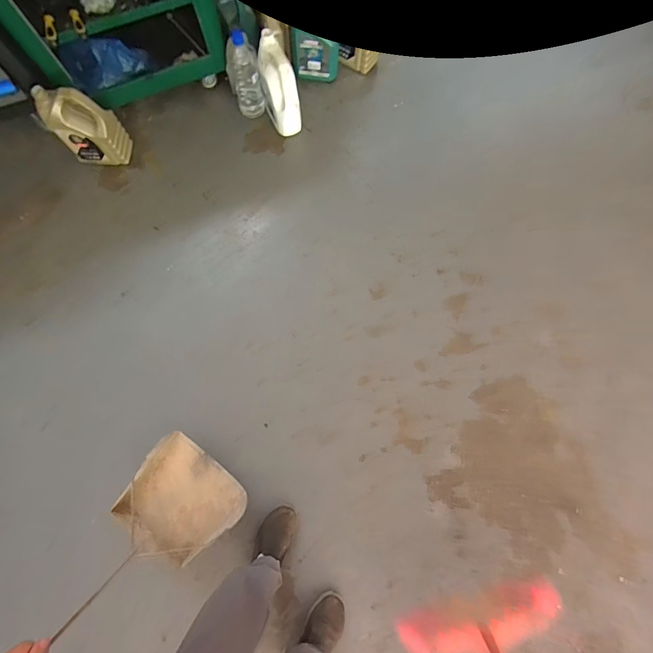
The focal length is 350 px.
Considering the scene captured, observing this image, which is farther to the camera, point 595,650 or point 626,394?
point 626,394

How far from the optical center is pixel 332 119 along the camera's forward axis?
150.1 centimetres

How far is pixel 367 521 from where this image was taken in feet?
3.65

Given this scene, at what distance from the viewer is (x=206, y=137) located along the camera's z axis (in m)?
1.45

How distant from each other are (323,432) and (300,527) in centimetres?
30.1

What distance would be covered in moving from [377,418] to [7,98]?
1.76 metres

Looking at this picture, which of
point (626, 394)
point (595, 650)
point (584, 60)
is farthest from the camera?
point (584, 60)

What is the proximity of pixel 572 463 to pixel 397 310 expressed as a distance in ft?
2.54

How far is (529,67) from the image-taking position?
1.42m

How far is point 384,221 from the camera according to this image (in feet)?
4.46

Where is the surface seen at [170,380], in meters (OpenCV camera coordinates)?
(-0.635, 0.219, 1.411)

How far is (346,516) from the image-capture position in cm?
112.0

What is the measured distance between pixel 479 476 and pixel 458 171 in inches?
46.43

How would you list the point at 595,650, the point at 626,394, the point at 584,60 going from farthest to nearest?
the point at 584,60 > the point at 626,394 > the point at 595,650

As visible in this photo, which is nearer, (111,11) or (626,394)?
(111,11)

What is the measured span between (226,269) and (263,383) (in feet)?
1.47

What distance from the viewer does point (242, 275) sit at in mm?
1280

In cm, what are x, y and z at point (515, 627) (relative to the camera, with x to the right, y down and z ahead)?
(45.8, 73.0, 84.3)

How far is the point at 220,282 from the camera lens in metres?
1.29

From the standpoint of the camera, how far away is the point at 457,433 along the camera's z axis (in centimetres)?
118.7

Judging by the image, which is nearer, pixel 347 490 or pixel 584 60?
pixel 347 490

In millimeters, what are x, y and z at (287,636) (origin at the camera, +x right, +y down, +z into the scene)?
(-114, 916, 1026)

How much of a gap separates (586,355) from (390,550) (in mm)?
1015
